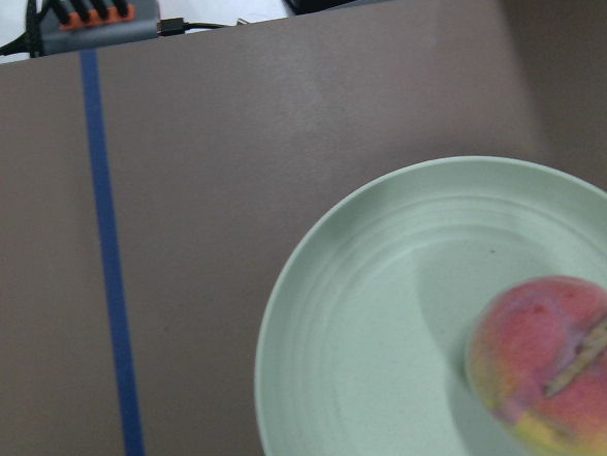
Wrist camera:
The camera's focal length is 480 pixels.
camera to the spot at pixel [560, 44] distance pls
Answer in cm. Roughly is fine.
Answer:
29 cm.
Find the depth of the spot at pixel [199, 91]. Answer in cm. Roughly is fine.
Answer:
28 cm.
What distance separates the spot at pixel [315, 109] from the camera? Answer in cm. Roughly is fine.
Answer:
28 cm.
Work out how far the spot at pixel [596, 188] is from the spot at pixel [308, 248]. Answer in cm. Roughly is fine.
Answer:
15 cm.
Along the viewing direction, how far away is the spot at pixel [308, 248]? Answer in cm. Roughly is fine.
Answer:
25 cm.
